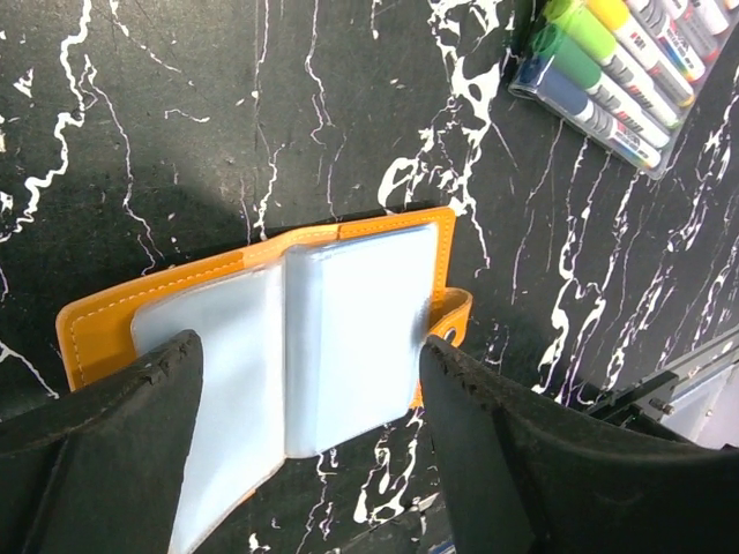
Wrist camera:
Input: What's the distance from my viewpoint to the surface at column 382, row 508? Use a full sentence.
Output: From the lens, the surface at column 382, row 508 is about 28.8 centimetres away.
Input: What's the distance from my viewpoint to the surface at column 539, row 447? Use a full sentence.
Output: From the lens, the surface at column 539, row 447 is about 7.3 centimetres away.
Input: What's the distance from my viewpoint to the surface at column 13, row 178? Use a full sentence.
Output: From the lens, the surface at column 13, row 178 is about 11.6 centimetres away.
